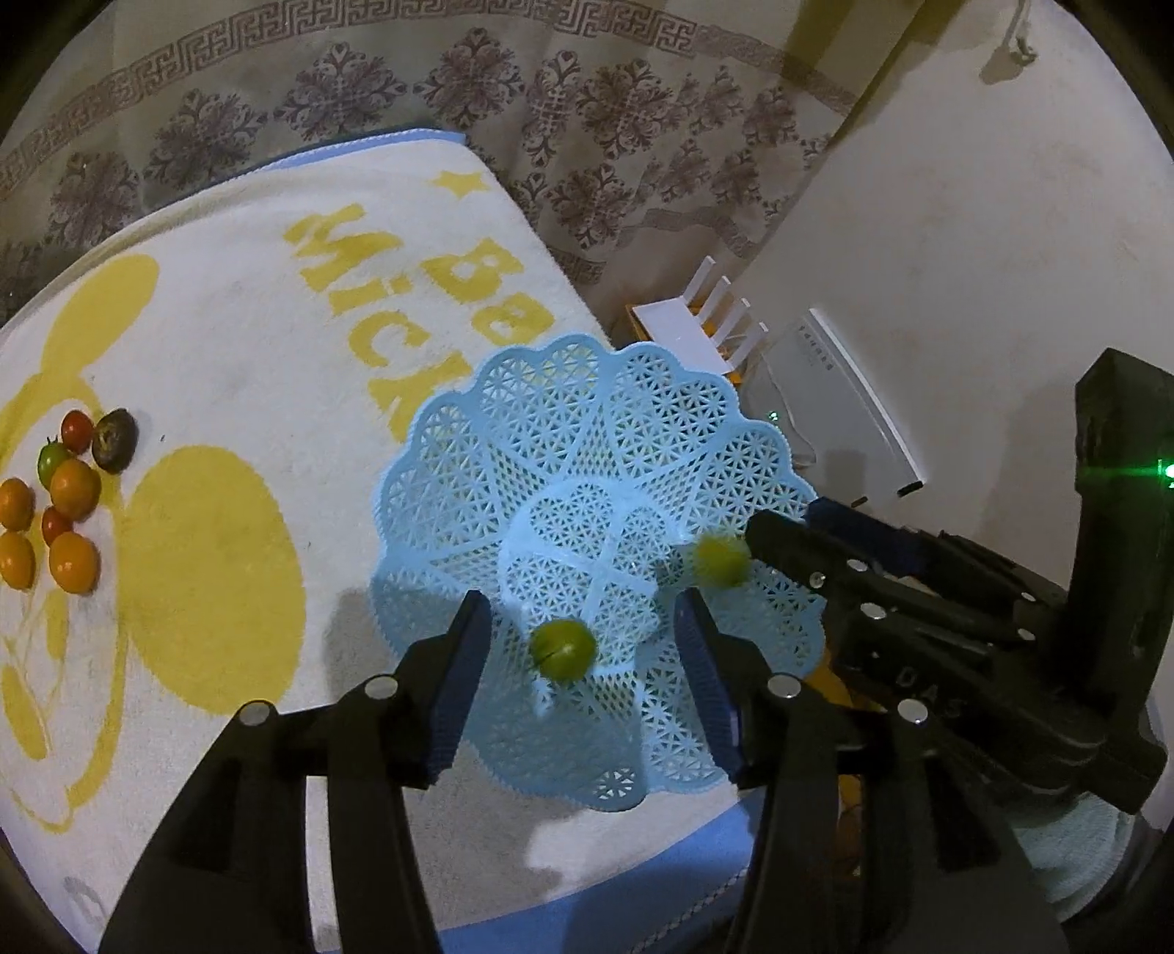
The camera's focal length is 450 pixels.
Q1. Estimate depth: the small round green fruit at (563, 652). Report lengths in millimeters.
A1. ~185 millimeters

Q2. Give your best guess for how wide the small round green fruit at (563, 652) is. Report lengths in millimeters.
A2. ~29 millimeters

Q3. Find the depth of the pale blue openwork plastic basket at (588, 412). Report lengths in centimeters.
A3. ~23.9 centimeters

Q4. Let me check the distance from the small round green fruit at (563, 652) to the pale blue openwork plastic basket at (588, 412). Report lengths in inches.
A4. ~4.9 inches

